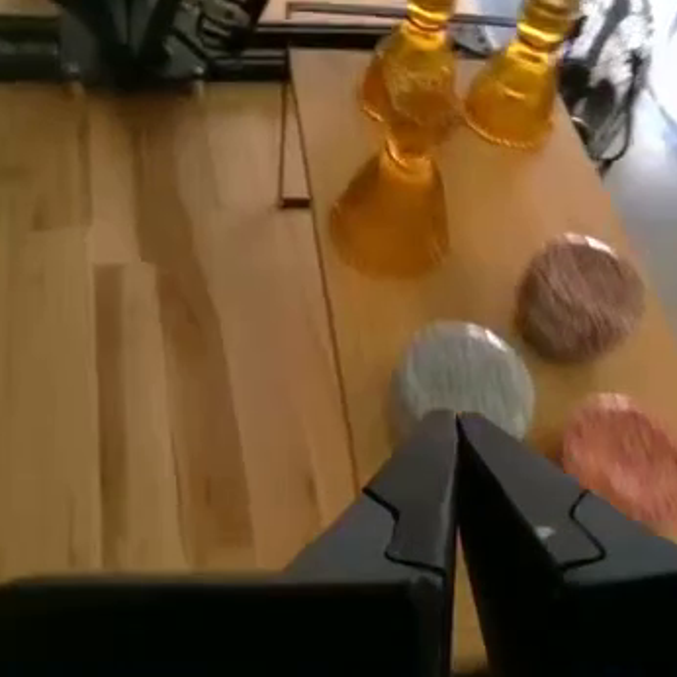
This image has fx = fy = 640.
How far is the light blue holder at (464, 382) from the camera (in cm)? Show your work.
Actual size ≈ 5.9 cm
Opposite edges: (396, 375), (532, 382)
Size in the image = √((532 − 396)² + (382 − 375)²) = 136 px
Depth = focal length × actual size ÷ size in the image = 640 × 5.9 ÷ 136 = 27.8 cm
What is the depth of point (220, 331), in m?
0.470
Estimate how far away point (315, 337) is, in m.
0.485
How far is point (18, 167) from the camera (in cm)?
51.4
